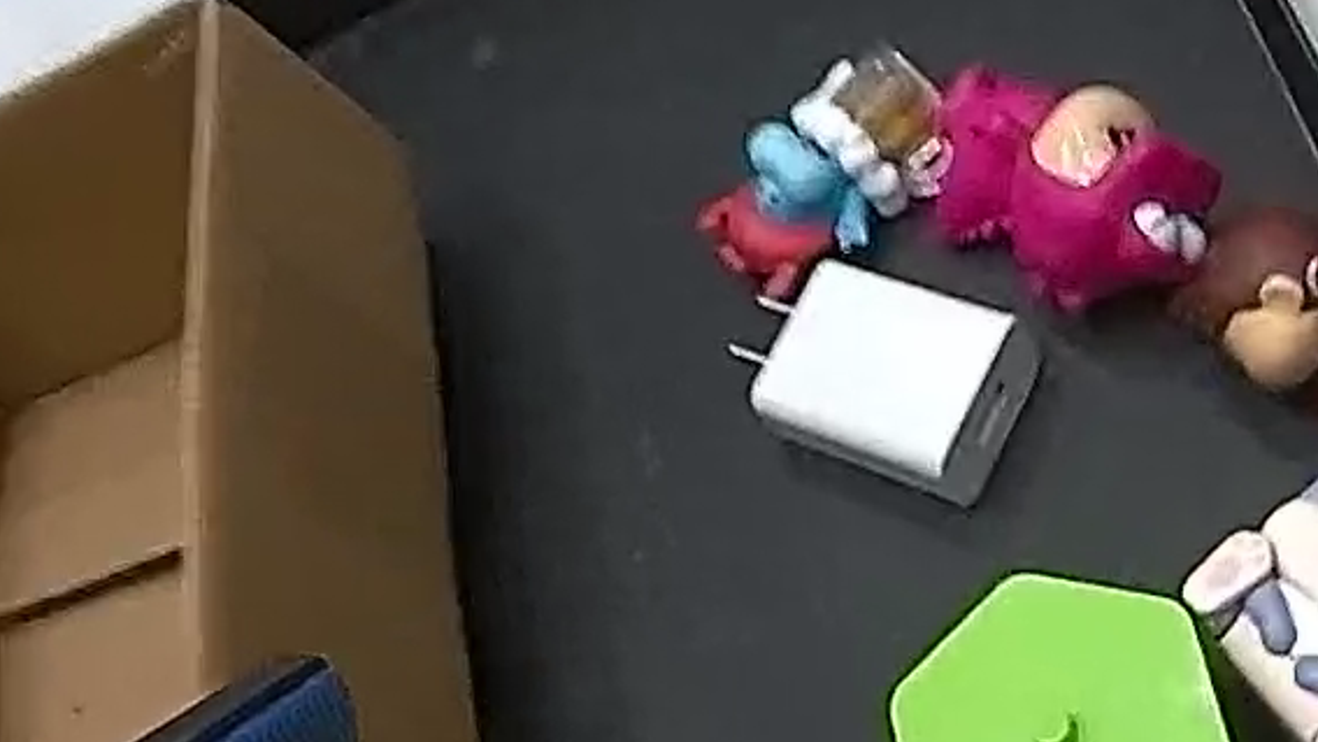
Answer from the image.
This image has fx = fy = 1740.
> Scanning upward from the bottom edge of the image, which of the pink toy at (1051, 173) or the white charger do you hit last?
the pink toy
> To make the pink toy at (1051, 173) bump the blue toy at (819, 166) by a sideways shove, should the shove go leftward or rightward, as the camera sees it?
leftward
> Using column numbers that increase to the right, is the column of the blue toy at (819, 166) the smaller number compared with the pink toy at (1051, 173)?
yes
